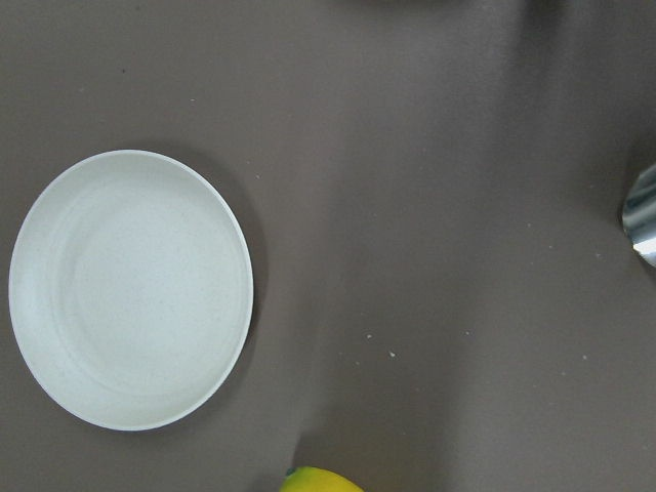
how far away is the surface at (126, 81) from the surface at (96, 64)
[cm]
approximately 3.2 cm
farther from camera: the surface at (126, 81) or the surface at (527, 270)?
the surface at (126, 81)
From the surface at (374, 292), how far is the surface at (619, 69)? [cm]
approximately 20.8 cm
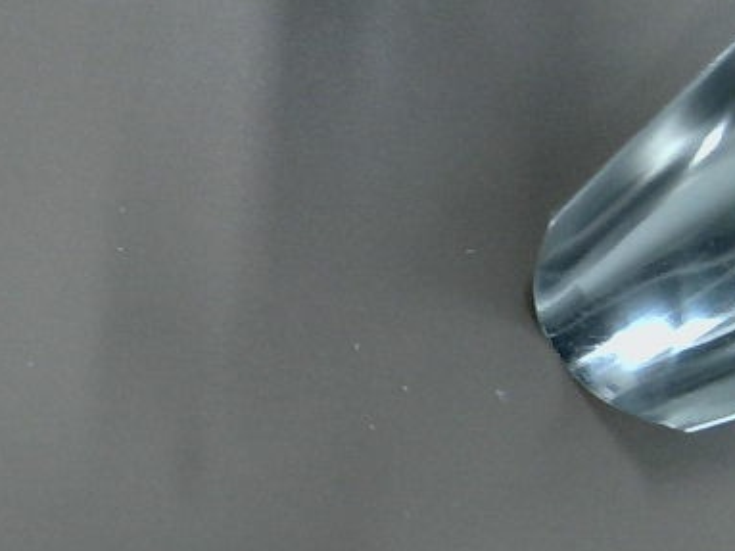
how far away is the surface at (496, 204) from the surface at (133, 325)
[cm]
approximately 11.5 cm
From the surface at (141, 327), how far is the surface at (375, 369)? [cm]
approximately 7.2 cm
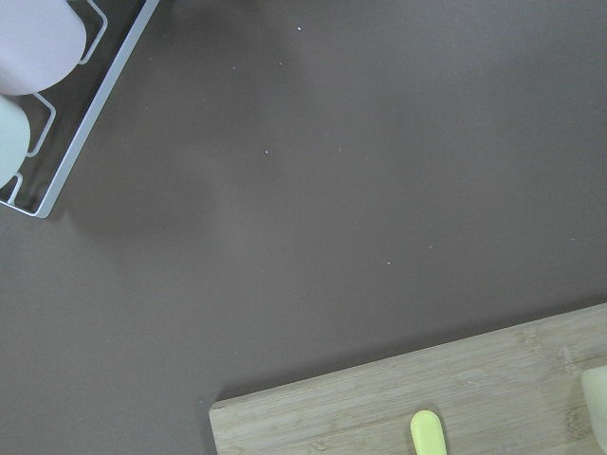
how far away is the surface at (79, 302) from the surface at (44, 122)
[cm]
approximately 14.8 cm
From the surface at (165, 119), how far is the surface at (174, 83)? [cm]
approximately 3.2 cm
